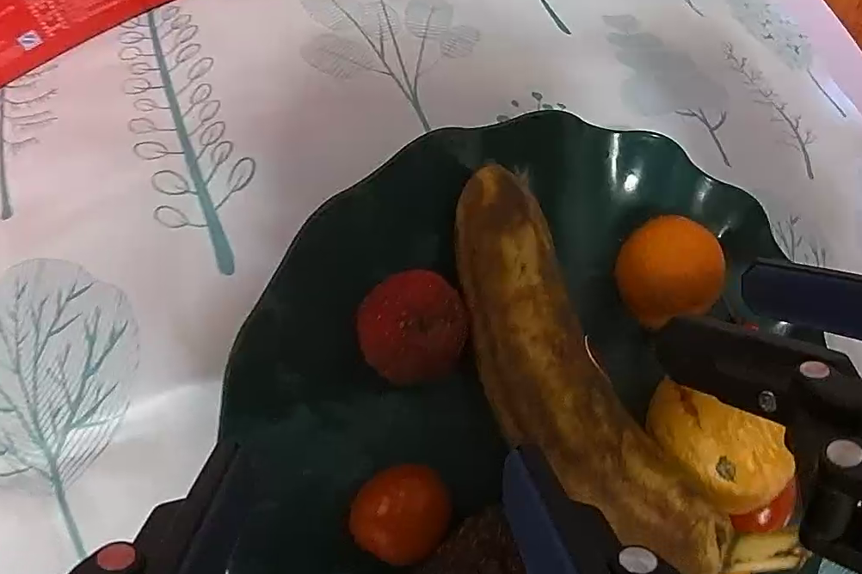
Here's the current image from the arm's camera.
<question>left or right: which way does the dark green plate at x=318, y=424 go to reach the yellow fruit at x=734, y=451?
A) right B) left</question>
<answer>A) right</answer>
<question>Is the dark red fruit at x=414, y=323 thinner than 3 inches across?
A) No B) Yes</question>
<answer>B) Yes</answer>
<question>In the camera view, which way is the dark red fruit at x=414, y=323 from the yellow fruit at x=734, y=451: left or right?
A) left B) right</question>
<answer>A) left</answer>
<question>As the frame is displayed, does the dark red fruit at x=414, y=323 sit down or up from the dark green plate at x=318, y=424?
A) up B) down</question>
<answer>A) up</answer>
